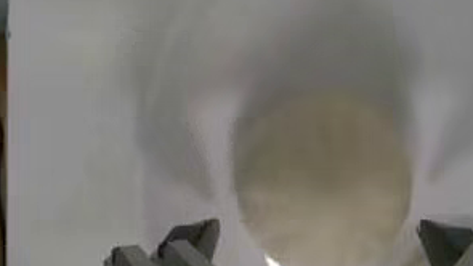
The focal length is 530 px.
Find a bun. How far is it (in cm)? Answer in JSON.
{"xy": [323, 181], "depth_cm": 25.1}
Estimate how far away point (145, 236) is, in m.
0.24
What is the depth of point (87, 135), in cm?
25.5
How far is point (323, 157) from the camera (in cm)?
25.0
